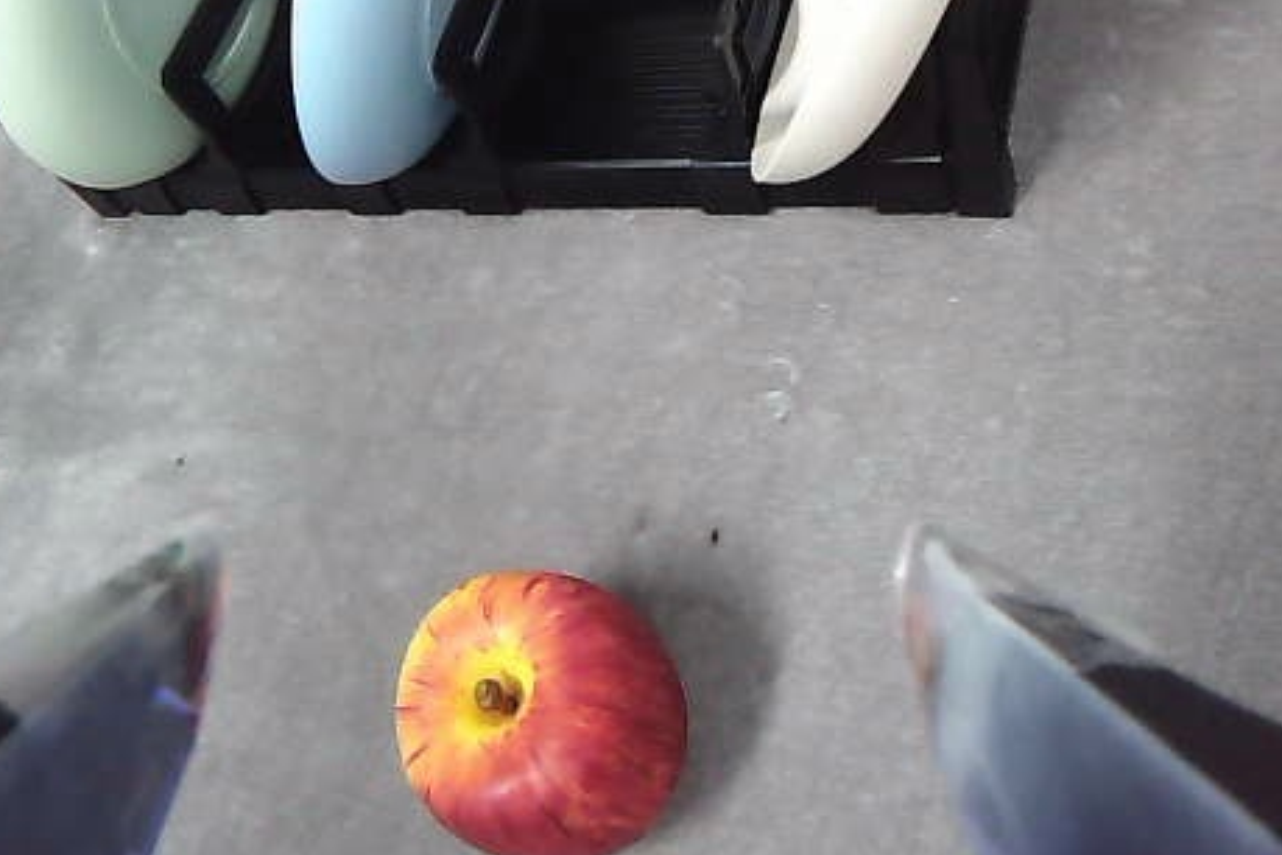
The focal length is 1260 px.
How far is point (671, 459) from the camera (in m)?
0.389
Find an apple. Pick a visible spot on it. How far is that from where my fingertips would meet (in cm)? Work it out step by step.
Where the fingertips would meet: pixel (565, 563), depth ≈ 13.4 cm
Apple: pixel (540, 713), depth ≈ 29.4 cm
Forward = object depth − fingertip depth = 29.4 − 13.4 = 16.0 cm
Right of the fingertips ≈ -0.6 cm
Down from the fingertips ≈ 6.6 cm
Distance = √(forward² + right² + down²) = √(16.0² + (-0.6)² + 6.6²) = 17.3 cm
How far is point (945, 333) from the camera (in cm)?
37.4
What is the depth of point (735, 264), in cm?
41.9
